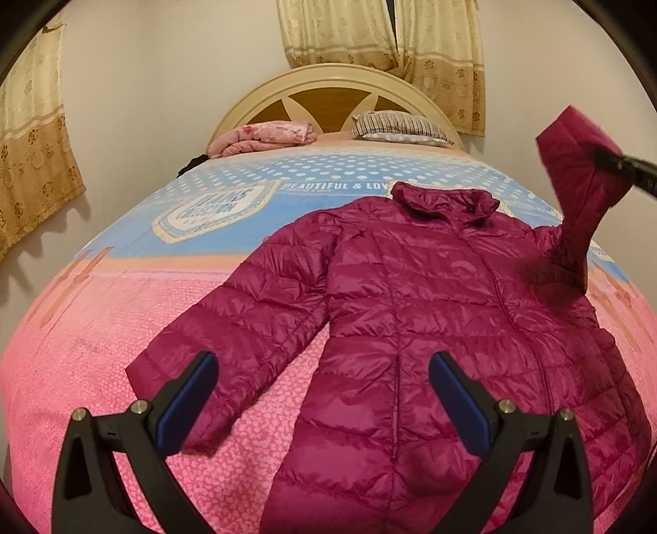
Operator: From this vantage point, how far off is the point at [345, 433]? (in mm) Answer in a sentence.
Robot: The camera is 153 millimetres from the point at [345, 433].
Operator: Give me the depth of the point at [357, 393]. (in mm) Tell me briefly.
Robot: 177 millimetres from the camera.
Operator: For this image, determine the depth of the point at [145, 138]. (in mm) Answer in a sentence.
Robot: The point at [145, 138] sits about 1405 millimetres away.
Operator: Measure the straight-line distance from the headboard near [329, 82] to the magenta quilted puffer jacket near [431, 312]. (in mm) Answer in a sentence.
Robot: It's about 1743 millimetres.
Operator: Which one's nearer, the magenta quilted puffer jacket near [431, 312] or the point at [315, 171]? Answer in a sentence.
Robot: Pretty sure it's the magenta quilted puffer jacket near [431, 312].
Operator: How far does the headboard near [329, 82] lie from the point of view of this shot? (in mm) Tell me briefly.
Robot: Somewhere near 1307 millimetres.
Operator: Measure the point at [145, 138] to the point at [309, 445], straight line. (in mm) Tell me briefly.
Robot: Straight line: 2262 millimetres.
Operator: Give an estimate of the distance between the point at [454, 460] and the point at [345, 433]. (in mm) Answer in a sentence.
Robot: They're about 84 millimetres apart.
